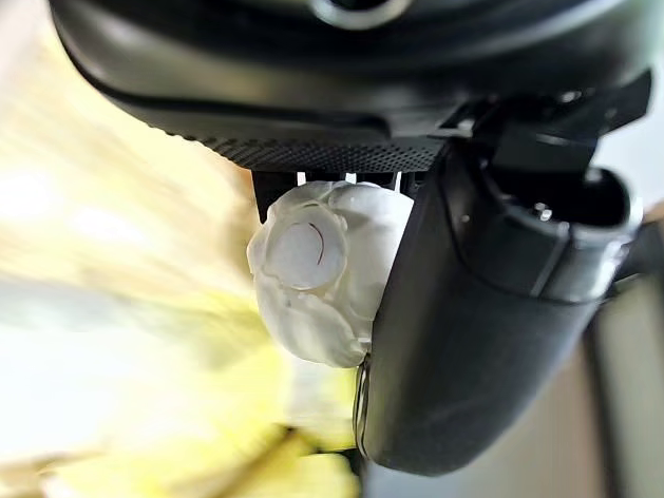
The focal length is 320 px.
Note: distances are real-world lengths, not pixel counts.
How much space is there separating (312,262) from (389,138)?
0.03 meters

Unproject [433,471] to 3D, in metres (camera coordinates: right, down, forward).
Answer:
(0.026, 0.056, 0.078)

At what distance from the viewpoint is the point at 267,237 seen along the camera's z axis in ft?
0.28

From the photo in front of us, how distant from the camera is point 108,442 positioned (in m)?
0.15

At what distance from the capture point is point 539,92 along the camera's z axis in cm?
4.3

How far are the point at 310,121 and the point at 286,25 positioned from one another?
0.045 ft

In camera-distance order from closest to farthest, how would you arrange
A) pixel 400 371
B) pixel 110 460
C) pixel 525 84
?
1. pixel 525 84
2. pixel 400 371
3. pixel 110 460

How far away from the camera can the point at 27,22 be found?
0.492ft

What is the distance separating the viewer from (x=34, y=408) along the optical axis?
0.12 m

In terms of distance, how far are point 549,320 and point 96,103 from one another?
19.6 centimetres

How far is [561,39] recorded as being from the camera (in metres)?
0.04

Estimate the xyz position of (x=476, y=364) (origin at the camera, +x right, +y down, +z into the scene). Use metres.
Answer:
(0.026, 0.021, 0.055)

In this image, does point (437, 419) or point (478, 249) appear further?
point (437, 419)

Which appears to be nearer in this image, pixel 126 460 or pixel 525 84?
pixel 525 84

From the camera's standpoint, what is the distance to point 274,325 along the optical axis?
0.280 ft

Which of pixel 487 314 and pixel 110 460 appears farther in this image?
pixel 110 460

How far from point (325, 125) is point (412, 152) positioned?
0.092ft

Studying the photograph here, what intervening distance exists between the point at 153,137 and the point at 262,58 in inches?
6.47

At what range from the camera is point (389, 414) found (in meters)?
0.07

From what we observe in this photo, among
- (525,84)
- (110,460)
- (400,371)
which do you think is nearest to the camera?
(525,84)

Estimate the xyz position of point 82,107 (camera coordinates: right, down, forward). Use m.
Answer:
(-0.113, -0.064, 0.153)

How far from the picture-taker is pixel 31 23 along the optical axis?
15.1 cm

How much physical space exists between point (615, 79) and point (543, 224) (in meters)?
0.02
